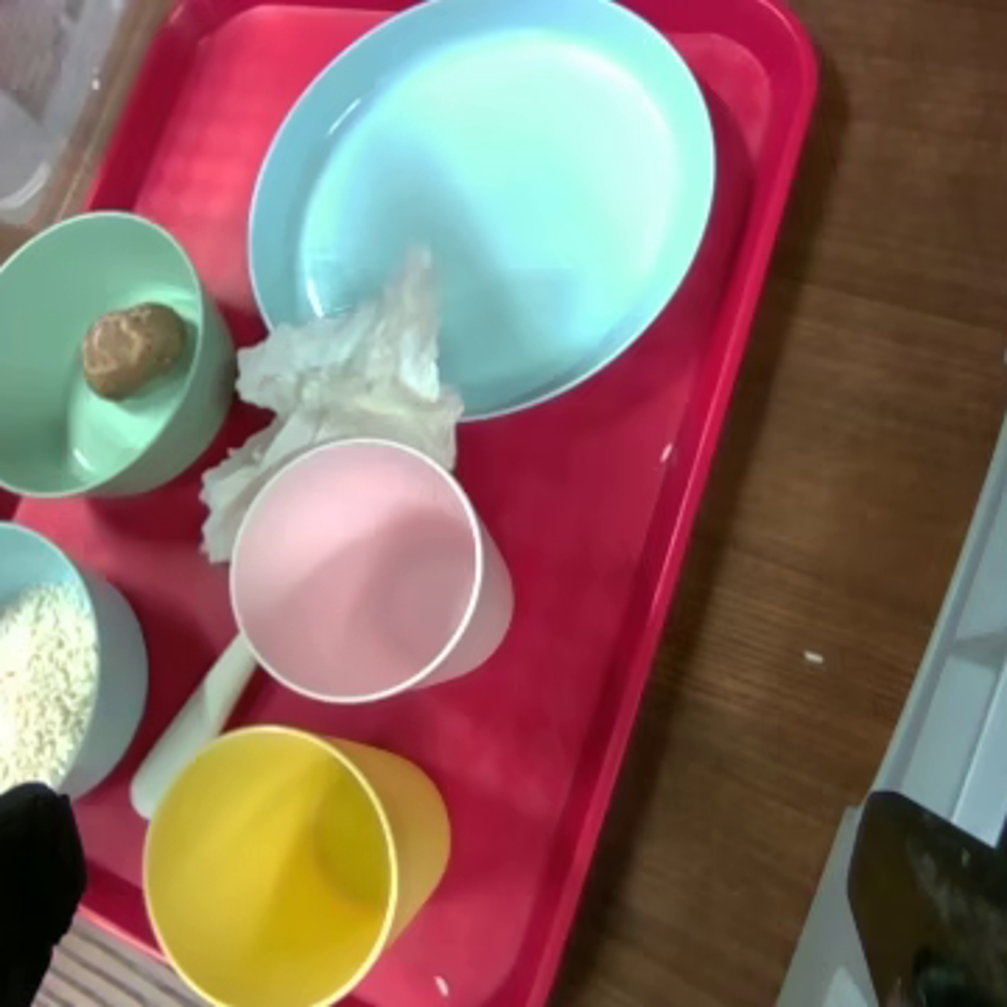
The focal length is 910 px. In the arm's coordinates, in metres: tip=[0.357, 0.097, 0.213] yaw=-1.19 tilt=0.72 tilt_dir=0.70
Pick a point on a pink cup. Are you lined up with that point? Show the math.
Pink cup: pixel (367, 572)
Going straight down, the gripper lands at: (634, 764)
Gap right in the image ~ -0.066 m
Gap up in the image ~ 0.055 m
Image right, in the arm's axes = (cos(yaw), sin(yaw)) = (cos(-1.19), sin(-1.19)) = (0.372, -0.928)
Image up, in the arm's axes = (-sin(yaw), cos(yaw)) = (0.928, 0.372)
Move = gap right * image right + gap up * image up = -0.066 * (0.372, -0.928) + 0.055 * (0.928, 0.372) = (0.026, 0.082) m
New position = tip + move = (0.357, 0.097) + (0.026, 0.082) = (0.383, 0.179) m
Length of the move = sqrt(0.026**2 + 0.082**2) = 0.086 m
Lined up (within 0.02 m)? 0.086 >= 0.02, so no
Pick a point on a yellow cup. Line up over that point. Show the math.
Yellow cup: pixel (292, 851)
Going straight down, the gripper lands at: (634, 764)
Gap right in the image ~ -0.116 m
Gap up in the image ~ -0.030 m
Image right, in the arm's axes = (cos(yaw), sin(yaw)) = (cos(-1.19), sin(-1.19)) = (0.372, -0.928)
Image up, in the arm's axes = (-sin(yaw), cos(yaw)) = (0.928, 0.372)
Move = gap right * image right + gap up * image up = -0.116 * (0.372, -0.928) + (-0.030) * (0.928, 0.372) = (-0.071, 0.096) m
New position = tip + move = (0.357, 0.097) + (-0.071, 0.096) = (0.286, 0.193) m
Length of the move = sqrt((-0.071)**2 + 0.096**2) = 0.119 m
Lined up before the move (within 0.02 m)? 0.119 >= 0.02, so no
